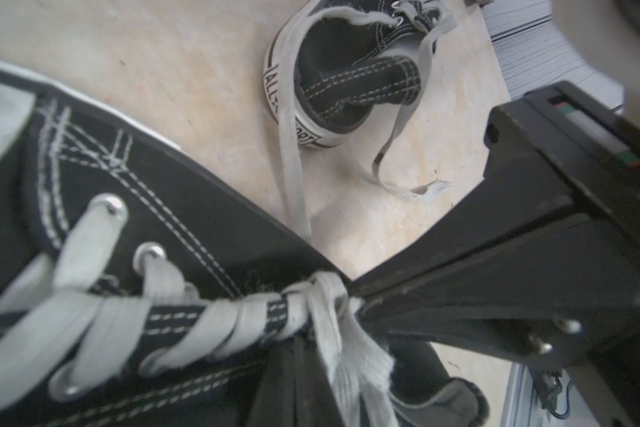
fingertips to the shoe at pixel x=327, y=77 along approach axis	6.2cm.
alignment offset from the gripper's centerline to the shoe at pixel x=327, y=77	Right by 1.8cm, then up by 7.0cm.
